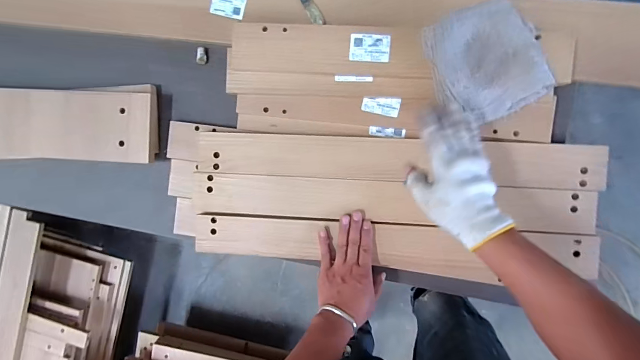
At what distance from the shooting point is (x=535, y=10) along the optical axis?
0.509 m

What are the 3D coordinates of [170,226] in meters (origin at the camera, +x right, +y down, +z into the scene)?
(-0.274, 0.085, 0.616)

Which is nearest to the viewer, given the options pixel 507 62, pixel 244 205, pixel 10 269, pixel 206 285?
pixel 507 62

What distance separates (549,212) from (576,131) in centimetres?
82.0

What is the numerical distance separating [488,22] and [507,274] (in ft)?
1.144

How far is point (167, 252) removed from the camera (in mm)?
1293

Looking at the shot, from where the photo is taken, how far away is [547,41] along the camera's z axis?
0.497m

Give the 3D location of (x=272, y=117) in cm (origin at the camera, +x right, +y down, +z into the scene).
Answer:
(-8.1, -10.7, 57.6)

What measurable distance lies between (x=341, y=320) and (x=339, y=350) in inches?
1.78

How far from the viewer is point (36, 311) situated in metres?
1.037

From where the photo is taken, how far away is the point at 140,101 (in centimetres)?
58.8

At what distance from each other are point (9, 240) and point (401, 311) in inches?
49.70

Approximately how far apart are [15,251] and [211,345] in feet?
2.162

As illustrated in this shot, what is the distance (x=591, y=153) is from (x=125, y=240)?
1.448 meters

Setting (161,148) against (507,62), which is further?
(161,148)

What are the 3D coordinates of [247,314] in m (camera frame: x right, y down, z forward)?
(-0.275, 0.512, 1.282)

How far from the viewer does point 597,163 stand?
51.4 centimetres

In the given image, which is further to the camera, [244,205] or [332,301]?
[244,205]

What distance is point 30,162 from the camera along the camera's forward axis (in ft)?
2.166

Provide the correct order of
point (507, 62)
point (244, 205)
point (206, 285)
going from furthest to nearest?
point (206, 285) > point (244, 205) > point (507, 62)

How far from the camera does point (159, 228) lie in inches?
24.69

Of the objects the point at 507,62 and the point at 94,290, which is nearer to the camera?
the point at 507,62

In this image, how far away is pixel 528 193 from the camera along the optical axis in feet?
1.764
